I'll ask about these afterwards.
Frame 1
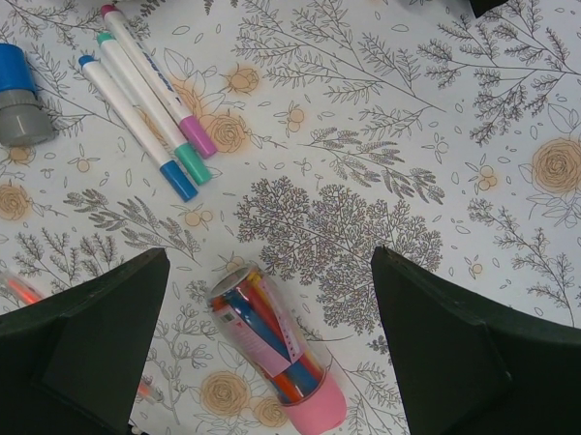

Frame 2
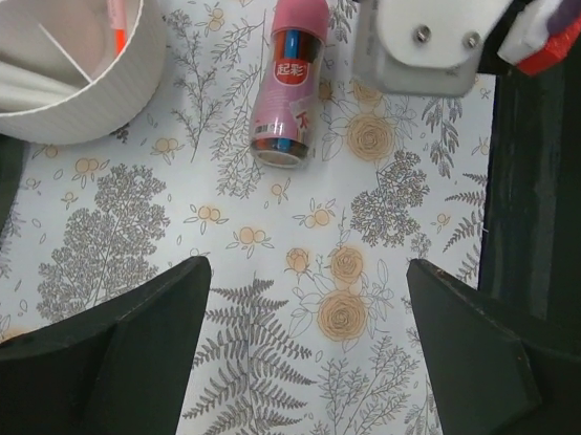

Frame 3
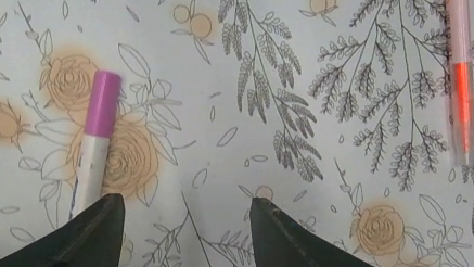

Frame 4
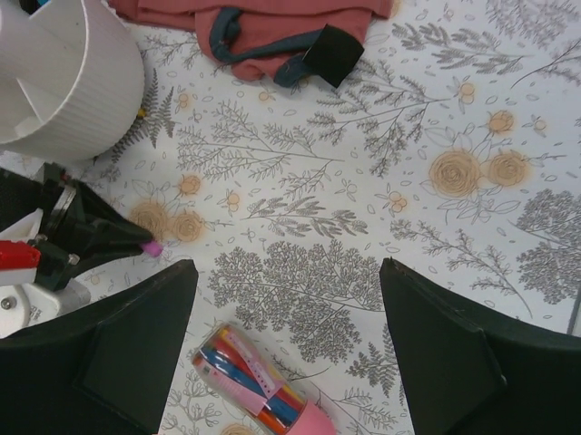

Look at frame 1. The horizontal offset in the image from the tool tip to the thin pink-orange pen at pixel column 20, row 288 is 19.1 centimeters left.
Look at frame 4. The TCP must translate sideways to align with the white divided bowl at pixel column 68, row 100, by 15.5 centimeters left.
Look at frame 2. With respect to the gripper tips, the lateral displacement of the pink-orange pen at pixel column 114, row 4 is 11.7 centimeters left.
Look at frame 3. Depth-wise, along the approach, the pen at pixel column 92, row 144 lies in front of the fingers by 4.6 centimeters.
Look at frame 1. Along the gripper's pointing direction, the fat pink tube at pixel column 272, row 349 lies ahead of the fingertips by 0.7 centimeters.
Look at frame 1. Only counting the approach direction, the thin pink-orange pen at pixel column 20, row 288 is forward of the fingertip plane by 5.5 centimeters.
